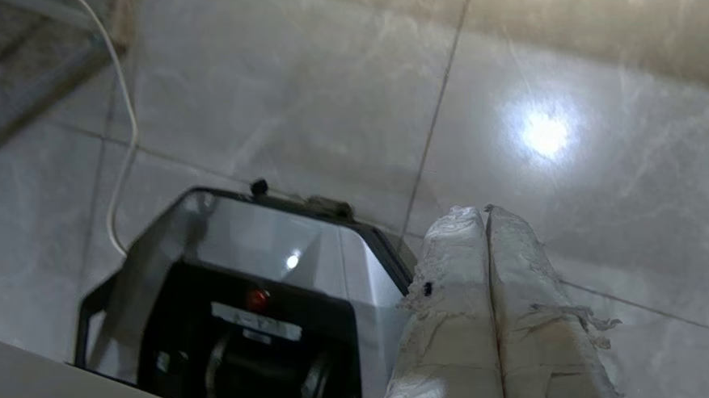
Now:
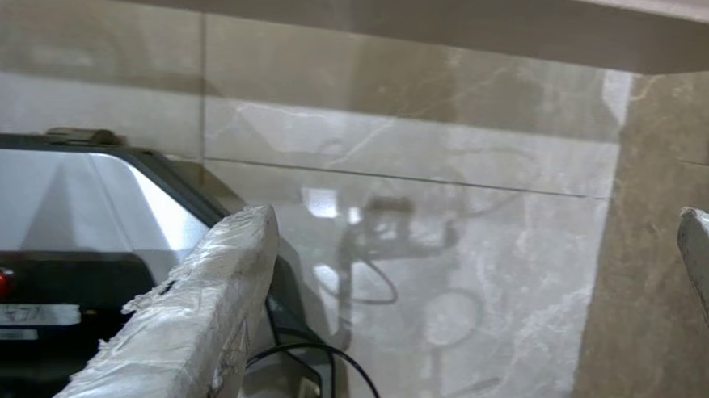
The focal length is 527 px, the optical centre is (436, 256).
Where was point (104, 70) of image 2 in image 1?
[353, 157]
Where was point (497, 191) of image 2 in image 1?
[642, 310]
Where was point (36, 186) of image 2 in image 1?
[302, 242]
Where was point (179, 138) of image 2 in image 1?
[390, 215]
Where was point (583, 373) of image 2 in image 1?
out of view
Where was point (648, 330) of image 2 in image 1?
out of view
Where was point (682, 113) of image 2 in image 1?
out of view
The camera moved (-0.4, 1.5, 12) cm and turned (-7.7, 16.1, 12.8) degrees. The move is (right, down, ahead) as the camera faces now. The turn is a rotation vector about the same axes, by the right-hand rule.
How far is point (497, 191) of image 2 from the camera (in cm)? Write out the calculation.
Match in image 1: (642, 310)
Lens distortion: small
Corrected for the turn = (642, 310) rotated by (7.7, -16.1, -12.8) degrees = (484, 210)
Shift in y = 210 - 191 = 19 px
Pixels from centre = 210 - 256 = -46 px
Depth = (focal length · move down - pixels from centre · move ahead) / shift = (527 · 1.5 - (-46) · 12) / 19 = (790.5 - (-552)) / 19 = 1342.5 / 19 = 70.7 cm
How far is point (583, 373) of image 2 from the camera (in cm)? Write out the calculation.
Match in image 1: out of view, so can't triangulate
Estimated depth ≈ 79.4 cm
